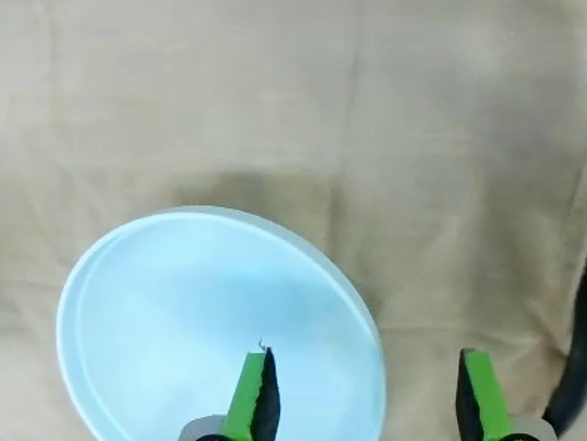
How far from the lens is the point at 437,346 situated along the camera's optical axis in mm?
199

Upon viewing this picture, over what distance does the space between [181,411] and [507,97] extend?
16.0 cm

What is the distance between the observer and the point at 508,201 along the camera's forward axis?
7.00 inches

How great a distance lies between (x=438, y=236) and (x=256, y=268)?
0.07 meters

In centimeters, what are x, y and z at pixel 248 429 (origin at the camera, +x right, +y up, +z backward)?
(-1.1, -4.5, -11.2)

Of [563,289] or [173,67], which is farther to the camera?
[173,67]

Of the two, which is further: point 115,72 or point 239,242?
point 115,72

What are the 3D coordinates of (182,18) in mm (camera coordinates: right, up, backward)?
(-42, 74, -188)

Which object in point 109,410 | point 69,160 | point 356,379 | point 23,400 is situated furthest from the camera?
point 23,400

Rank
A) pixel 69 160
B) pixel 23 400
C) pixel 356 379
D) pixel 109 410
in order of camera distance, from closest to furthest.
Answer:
pixel 356 379, pixel 109 410, pixel 69 160, pixel 23 400

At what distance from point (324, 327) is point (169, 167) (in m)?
0.09

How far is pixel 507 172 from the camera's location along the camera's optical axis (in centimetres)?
17.5

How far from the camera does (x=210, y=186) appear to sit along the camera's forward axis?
204 millimetres

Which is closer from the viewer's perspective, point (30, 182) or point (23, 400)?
point (30, 182)

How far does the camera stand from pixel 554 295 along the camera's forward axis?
17.6cm

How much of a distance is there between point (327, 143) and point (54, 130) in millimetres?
116

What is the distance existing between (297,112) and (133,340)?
0.10 m

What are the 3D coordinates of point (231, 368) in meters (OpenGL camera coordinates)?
(-0.022, -0.051, -0.182)

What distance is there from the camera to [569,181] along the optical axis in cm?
16.5

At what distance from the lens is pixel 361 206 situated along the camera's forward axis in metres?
0.19

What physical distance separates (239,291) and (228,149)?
0.06 meters

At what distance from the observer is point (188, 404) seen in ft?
0.61

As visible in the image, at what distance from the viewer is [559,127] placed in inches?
6.39
